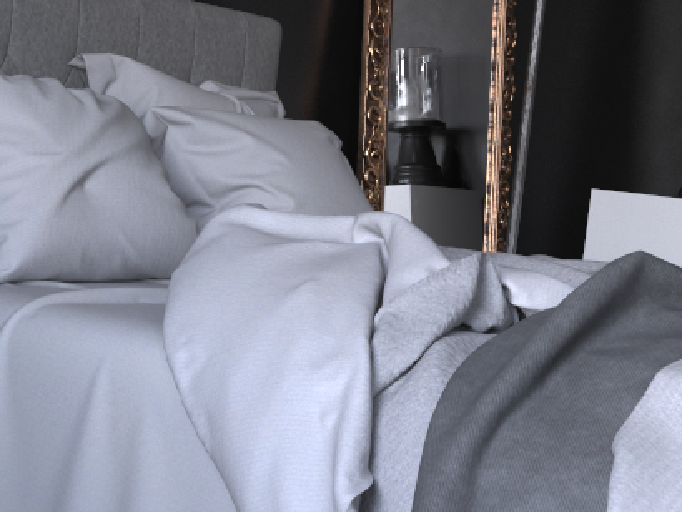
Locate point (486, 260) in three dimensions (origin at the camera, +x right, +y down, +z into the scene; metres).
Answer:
(0.24, 0.01, 2.43)

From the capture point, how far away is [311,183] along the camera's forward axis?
144 inches

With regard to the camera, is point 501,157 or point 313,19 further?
point 501,157

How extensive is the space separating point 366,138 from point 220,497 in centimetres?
275

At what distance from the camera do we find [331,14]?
493 cm

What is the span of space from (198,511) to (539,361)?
65 cm

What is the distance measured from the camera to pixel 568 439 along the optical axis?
193cm

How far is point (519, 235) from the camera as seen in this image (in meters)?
6.20

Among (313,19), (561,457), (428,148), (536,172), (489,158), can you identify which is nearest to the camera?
(561,457)

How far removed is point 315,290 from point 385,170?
2666 millimetres

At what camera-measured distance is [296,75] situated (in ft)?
15.8

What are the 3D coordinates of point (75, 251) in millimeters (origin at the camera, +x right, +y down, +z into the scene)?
(-540, -8, 2974)

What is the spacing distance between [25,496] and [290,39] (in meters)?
2.48

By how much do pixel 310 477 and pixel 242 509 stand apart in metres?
0.13

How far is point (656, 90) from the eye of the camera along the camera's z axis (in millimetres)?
6028

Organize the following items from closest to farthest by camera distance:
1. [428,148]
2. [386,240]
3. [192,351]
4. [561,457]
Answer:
[561,457] → [192,351] → [386,240] → [428,148]

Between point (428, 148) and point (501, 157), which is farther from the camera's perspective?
point (501, 157)

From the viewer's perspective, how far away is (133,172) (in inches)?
124

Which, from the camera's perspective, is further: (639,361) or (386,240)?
(386,240)

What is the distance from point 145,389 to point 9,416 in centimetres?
33

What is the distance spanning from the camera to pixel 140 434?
2.42m

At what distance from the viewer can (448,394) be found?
2.05 meters

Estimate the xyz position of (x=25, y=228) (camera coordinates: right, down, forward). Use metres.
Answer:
(-0.62, -0.05, 2.89)
